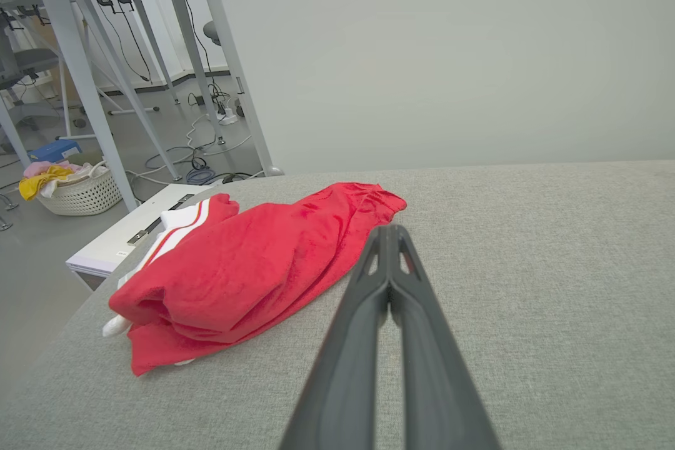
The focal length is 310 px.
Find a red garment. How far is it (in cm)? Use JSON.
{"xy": [249, 266], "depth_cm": 22.8}
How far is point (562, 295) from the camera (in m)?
0.250
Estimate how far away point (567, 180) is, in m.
0.395
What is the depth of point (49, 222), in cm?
113.8
